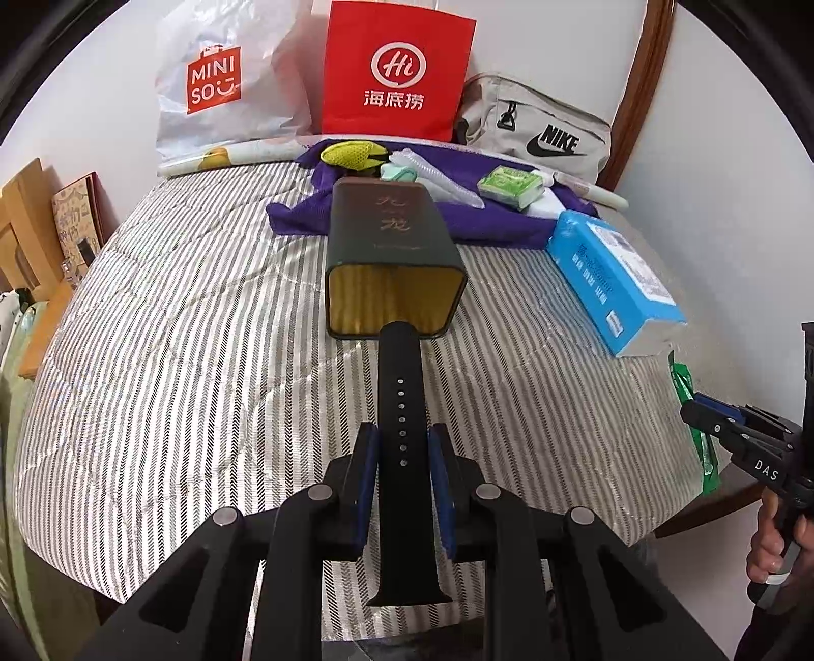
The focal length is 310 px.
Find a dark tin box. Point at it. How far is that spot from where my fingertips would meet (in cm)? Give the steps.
Where the fingertips would meet: pixel (401, 434), depth ≈ 13.1 cm
Dark tin box: pixel (395, 260), depth ≈ 16.0 cm
Forward = object depth - fingertip depth = 16.0 - 13.1 = 2.9 cm
Right of the fingertips ≈ -0.3 cm
Down from the fingertips ≈ -8.4 cm
Straight-line distance = √(forward² + right² + down²) = √(2.9² + (-0.3)² + (-8.4)²) = 8.9 cm
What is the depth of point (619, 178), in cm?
59.0
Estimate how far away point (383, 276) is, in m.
0.164
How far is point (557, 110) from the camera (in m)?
0.398
